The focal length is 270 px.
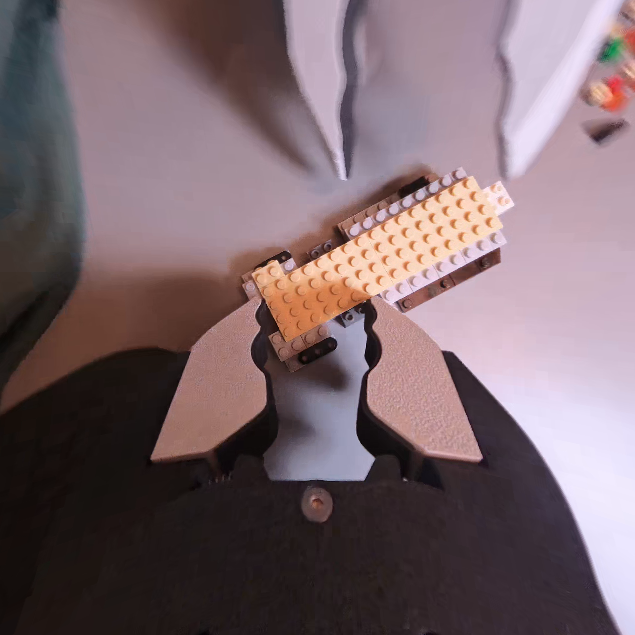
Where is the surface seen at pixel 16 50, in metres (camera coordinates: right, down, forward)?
(-0.173, -0.154, 0.154)

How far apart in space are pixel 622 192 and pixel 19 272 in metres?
0.349

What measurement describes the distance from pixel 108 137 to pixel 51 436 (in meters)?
0.187

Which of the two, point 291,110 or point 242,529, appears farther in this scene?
point 291,110

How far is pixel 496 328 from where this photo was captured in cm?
15.4

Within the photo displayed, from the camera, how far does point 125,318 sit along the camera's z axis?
168 millimetres

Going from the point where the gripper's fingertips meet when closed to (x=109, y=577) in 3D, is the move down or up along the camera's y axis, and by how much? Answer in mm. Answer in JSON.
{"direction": "down", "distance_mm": 48}

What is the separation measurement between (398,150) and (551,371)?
0.517 ft

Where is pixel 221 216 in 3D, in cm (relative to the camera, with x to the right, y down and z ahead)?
(-6.1, -6.4, 16.9)

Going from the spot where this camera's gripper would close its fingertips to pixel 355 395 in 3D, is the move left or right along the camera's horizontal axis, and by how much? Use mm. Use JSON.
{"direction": "right", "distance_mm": 22}

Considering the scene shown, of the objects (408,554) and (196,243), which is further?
(196,243)

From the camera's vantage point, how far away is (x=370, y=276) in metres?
0.139

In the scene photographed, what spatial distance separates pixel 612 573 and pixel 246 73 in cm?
36.0

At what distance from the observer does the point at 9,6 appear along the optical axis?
0.484ft

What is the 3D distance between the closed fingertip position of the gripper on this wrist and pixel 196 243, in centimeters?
8.9

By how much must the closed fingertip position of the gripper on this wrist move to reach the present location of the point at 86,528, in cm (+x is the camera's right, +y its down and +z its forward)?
(-4.3, 4.7, -9.5)

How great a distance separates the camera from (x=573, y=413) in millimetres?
148

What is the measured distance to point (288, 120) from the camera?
17.0cm

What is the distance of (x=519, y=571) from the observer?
0.042 meters

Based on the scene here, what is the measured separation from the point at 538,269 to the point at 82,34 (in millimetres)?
335

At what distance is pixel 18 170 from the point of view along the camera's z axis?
15.0 centimetres

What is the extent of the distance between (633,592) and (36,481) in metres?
0.321

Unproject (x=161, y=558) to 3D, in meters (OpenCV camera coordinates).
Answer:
(-0.025, 0.039, 0.043)

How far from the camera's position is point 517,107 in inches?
3.43
